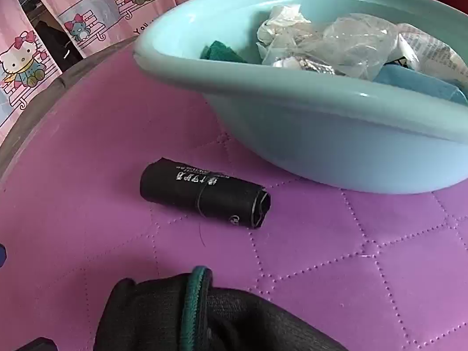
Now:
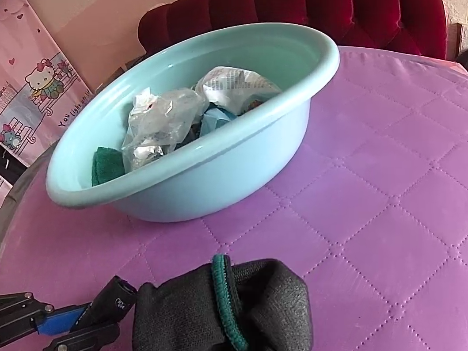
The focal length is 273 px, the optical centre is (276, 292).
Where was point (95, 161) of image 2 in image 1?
[208, 51]
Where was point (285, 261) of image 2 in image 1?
[444, 298]
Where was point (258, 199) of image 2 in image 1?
[422, 199]
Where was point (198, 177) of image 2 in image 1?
[424, 146]
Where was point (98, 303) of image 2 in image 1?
moved
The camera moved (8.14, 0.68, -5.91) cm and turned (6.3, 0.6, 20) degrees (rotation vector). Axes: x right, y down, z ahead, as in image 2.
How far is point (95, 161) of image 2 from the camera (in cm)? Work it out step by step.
Same point in image 1: (208, 51)
Lens distortion: too large to triangulate
Estimated depth: about 20.6 cm
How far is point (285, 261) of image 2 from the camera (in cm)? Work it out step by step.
Same point in image 1: (444, 298)
Lens distortion: too large to triangulate
Estimated depth: about 18.7 cm
